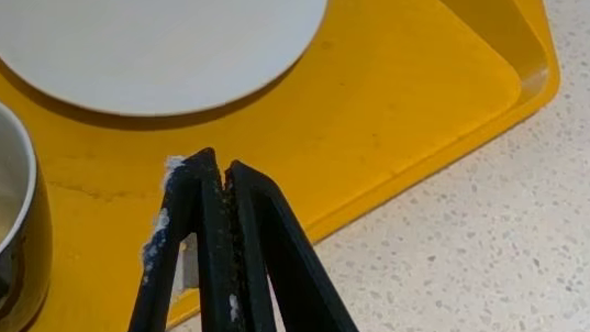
How far off is the point at (345, 61) from whoever took this picture in cm?

42.4 cm

From the camera, how far is the yellow tray at (419, 56) in cm?

43.3 cm

the depth at the point at (193, 77) in cm?

39.0 cm

At what distance from the camera does the point at (118, 47) appear in cm?

39.4 cm

distance from camera to the point at (520, 301) in cm?

35.8 cm

